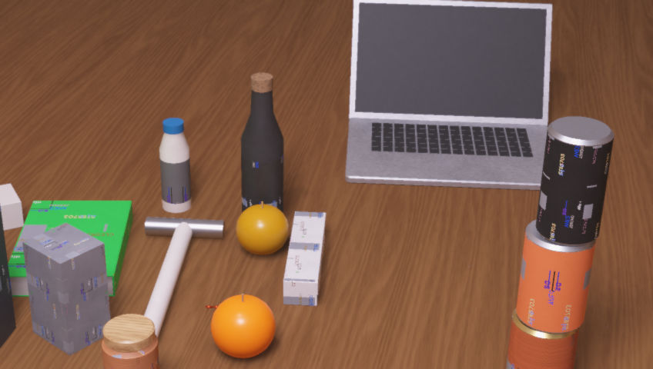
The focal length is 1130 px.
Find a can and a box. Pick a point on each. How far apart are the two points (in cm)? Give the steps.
Can: at (574, 181), depth ~ 112.7 cm
Box: at (305, 259), depth ~ 148.6 cm
Difference across the image ~ 29.4 cm
Depth difference = 148.6 - 112.7 = 35.9 cm
Total distance = sqrt(difference across the image**2 + depth difference**2) = sqrt(29.4**2 + 35.9**2) = 46.4 cm
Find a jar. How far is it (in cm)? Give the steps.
Location: (130, 343)
Edge pixels: (102, 341), (157, 341)
Apparent span = 157 - 102 = 55 px
Actual span ~ 5.9 cm
Depth = focal length * actual span / apparent span = 1130 * 5.9 / 55 = 121.2 cm
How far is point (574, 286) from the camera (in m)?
1.187
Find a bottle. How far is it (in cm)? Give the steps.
Location: (175, 167)
Edge pixels: (172, 117), (177, 212)
Apparent span = sqrt((177 - 172)**2 + (212 - 117)**2) = 95 px
Actual span ~ 14.3 cm
Depth = focal length * actual span / apparent span = 1130 * 14.3 / 95 = 170.1 cm
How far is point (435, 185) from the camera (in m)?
1.755
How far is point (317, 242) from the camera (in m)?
1.526
